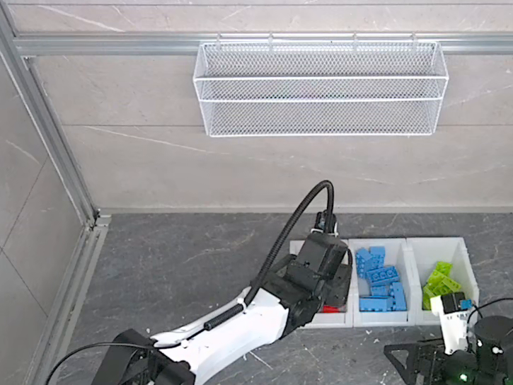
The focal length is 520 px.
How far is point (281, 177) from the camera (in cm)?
119.7
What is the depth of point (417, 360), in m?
0.774
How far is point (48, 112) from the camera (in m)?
1.034
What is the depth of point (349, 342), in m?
1.011
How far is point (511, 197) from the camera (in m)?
1.252
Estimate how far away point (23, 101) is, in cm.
99.8
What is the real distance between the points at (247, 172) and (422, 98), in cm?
45.4
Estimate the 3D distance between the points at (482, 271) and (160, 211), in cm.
75.8
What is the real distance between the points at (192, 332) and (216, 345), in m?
0.029
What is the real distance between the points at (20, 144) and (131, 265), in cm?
32.1
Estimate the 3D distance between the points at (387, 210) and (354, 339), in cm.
36.8
